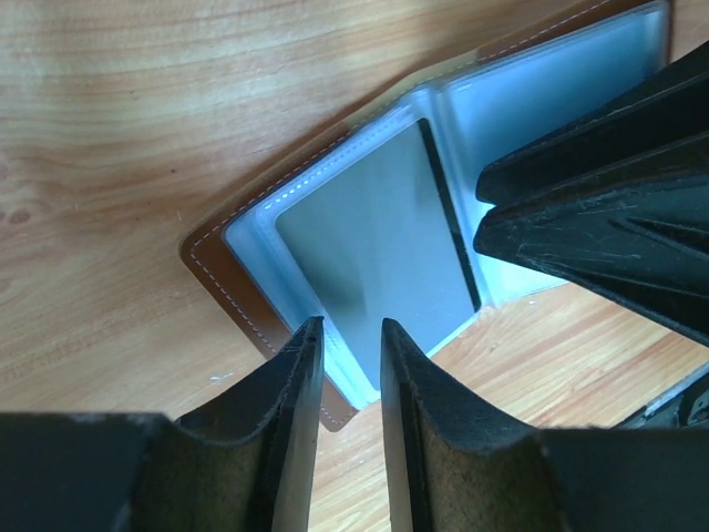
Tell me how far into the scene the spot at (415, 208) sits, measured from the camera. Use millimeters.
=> The spot at (415, 208) sits 149 mm from the camera.
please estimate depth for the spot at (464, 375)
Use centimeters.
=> The spot at (464, 375) appears at a camera distance of 22.2 cm.
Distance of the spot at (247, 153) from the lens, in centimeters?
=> The z-distance from the camera to the spot at (247, 153) is 12.8 cm.
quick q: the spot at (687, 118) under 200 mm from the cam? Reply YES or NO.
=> YES
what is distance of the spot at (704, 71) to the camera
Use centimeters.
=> The spot at (704, 71) lies at roughly 11.4 cm from the camera.
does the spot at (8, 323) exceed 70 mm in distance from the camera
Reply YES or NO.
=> YES
